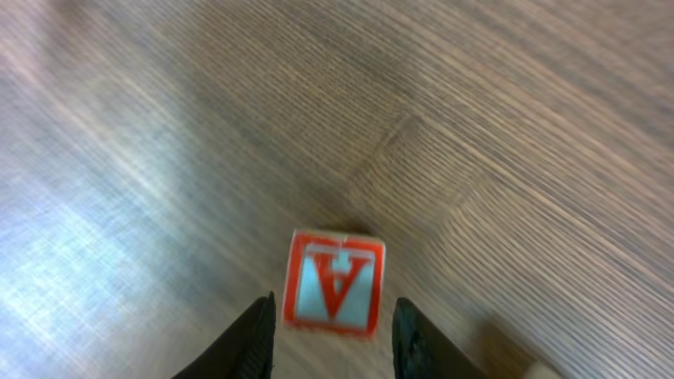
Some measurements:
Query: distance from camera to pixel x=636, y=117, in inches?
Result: 5 inches or so.
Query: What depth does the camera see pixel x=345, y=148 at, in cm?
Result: It's about 14 centimetres away.
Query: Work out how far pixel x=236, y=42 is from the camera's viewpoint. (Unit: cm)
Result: 15 centimetres, roughly.
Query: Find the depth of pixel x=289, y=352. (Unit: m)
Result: The camera is 0.13 metres from pixel x=289, y=352.
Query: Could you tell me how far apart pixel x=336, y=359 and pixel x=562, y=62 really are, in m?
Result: Roughly 0.15 metres in a straight line.
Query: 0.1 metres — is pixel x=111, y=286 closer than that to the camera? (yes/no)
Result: No
